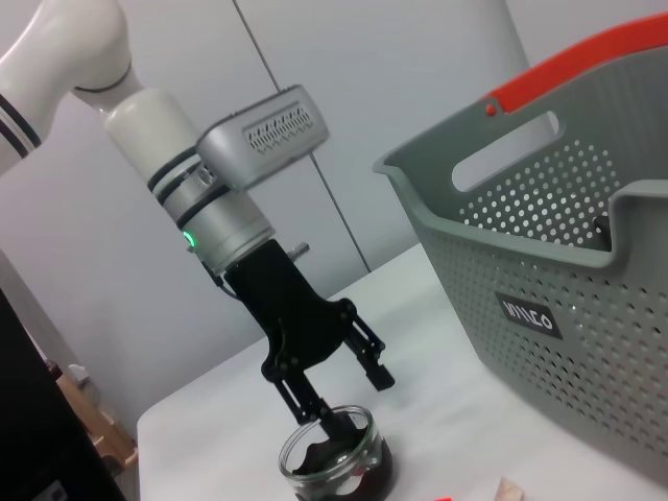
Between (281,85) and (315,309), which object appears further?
(281,85)

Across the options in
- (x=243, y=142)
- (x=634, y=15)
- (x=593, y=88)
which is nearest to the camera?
(x=243, y=142)

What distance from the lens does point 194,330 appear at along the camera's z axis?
870 millimetres

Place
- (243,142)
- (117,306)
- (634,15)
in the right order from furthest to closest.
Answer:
(117,306), (634,15), (243,142)

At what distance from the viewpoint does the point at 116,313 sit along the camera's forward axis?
835 millimetres

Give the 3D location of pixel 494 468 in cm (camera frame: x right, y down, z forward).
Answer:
(10.1, 14.1, 42.0)

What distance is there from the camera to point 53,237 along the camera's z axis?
0.79 m

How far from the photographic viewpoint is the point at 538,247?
0.31 m

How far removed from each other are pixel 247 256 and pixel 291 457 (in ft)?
0.54

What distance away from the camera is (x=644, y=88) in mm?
524

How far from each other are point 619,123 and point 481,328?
0.773 ft

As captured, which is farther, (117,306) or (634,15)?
(117,306)

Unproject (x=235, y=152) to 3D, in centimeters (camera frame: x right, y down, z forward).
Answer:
(-6.9, -6.6, 41.6)

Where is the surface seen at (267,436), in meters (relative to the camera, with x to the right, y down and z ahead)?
(-0.068, 0.172, 0.596)

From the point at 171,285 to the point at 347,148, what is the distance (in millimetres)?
304

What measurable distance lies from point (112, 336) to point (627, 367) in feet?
2.28

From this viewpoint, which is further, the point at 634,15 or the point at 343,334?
the point at 634,15

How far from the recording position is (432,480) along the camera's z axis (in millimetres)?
435

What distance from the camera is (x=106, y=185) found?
2.621 ft

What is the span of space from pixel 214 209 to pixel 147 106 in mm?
96

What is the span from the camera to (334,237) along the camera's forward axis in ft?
2.97

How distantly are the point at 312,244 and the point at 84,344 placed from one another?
1.081 ft

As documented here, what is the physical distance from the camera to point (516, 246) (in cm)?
32.0
